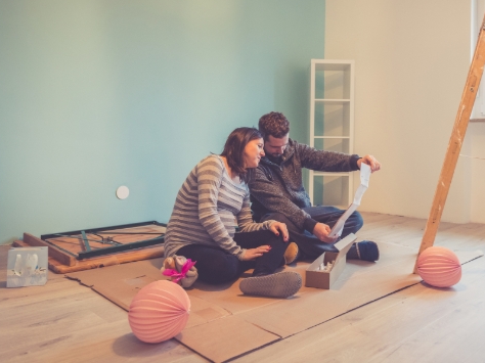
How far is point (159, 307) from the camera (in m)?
1.228
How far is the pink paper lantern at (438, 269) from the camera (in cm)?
173.5
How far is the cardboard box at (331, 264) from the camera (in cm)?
183.9
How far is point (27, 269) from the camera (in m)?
1.793
